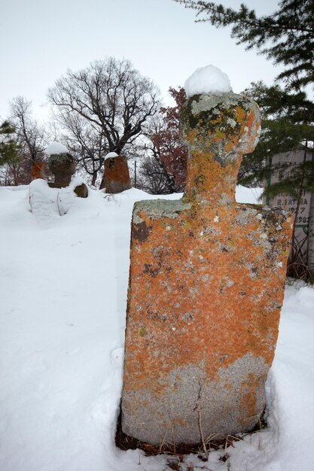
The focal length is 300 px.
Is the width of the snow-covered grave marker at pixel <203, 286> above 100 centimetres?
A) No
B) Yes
A)

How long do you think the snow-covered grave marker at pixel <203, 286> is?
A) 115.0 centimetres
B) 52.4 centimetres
A)

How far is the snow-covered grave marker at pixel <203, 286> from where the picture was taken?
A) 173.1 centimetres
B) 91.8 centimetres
B)

